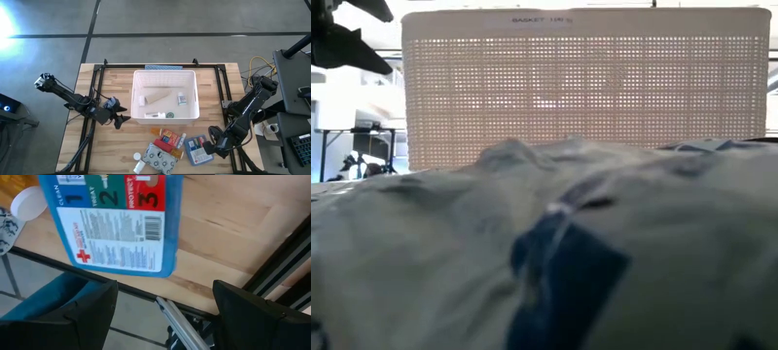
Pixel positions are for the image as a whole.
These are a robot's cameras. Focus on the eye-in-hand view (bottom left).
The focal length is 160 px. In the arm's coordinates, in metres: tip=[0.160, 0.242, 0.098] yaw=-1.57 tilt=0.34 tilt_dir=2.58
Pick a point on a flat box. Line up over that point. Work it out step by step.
Flat box: pixel (114, 221)
Spot straight below the gripper: (177, 239)
Offset right in the image ≈ -0.065 m
Offset up in the image ≈ 0.018 m
Image right, in the arm's axes = (cos(yaw), sin(yaw)) = (cos(-1.57), sin(-1.57)) = (0.001, -1.000)
Image up, in the arm's axes = (-sin(yaw), cos(yaw)) = (1.000, 0.001)
Move = offset right × image right + offset up × image up = -0.065 × (0.001, -1.000) + 0.018 × (1.000, 0.001) = (0.018, 0.065) m
New position = tip + move = (0.160, 0.242) + (0.018, 0.065) = (0.178, 0.307) m
Length of the move = √(0.018² + 0.065²) = 0.067 m
Already lined up (within 0.02 m)? 0.067 ≥ 0.02, so no
